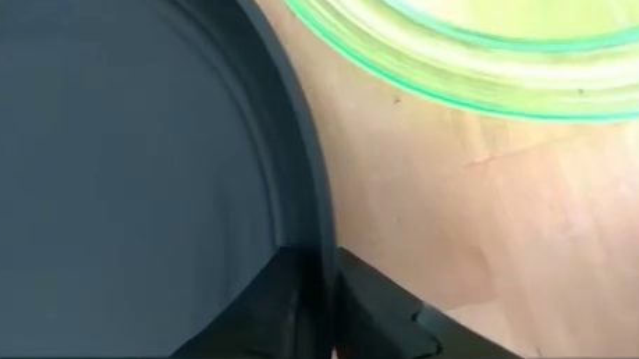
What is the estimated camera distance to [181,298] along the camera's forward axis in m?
0.112

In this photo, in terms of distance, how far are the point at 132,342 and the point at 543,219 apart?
0.105 metres

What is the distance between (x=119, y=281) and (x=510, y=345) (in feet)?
0.317

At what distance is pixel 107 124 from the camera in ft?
0.371

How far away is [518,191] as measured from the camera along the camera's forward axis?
103 millimetres

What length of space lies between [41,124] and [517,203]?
0.121 m

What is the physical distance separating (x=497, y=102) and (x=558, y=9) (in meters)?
0.023

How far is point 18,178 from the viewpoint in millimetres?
117

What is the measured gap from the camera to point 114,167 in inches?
4.46

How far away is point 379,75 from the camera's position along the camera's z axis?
108mm

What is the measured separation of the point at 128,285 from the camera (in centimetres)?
11.4

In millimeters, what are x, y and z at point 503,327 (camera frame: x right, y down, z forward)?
(41, 34, 105)

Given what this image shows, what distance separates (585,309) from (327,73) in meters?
0.078

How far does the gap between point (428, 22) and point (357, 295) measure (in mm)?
64

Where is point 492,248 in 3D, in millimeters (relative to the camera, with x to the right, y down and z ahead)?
(39, 16, 105)

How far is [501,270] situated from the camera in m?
0.105

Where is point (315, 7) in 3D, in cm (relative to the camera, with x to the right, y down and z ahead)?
(-0.1, -4.2, 11.0)

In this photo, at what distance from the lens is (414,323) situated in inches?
2.73
